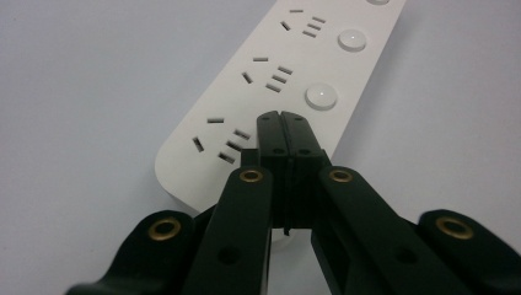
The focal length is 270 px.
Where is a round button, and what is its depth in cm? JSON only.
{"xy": [321, 94], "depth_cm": 13.0}
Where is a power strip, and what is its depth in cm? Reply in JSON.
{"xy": [297, 70], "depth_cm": 13.9}
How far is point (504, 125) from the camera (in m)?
0.157
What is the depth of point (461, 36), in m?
0.190
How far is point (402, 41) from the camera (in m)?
0.188
